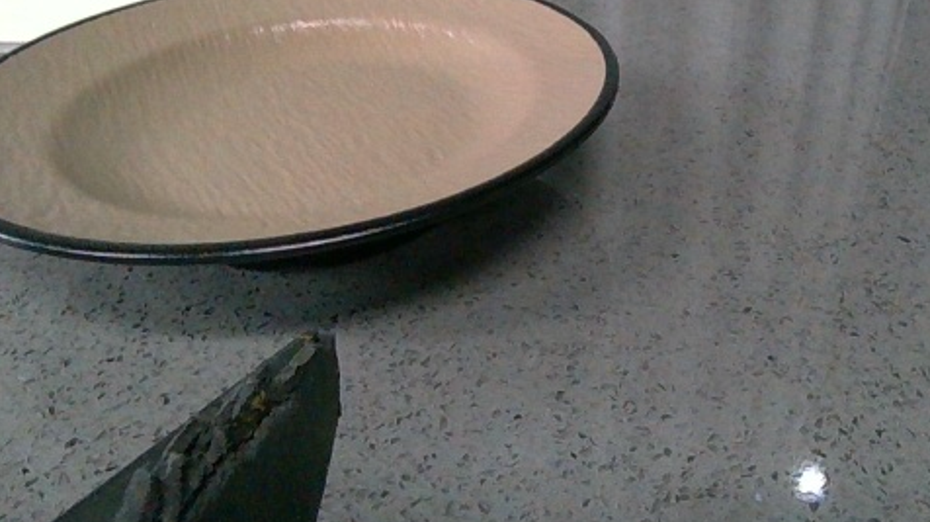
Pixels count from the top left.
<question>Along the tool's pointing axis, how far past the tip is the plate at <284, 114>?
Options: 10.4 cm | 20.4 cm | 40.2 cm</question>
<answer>20.4 cm</answer>
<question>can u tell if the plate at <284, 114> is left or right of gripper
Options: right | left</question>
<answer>left</answer>
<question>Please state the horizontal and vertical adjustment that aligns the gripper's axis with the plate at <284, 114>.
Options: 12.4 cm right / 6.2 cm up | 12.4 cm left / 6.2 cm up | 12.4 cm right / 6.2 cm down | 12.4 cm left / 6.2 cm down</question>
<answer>12.4 cm left / 6.2 cm down</answer>
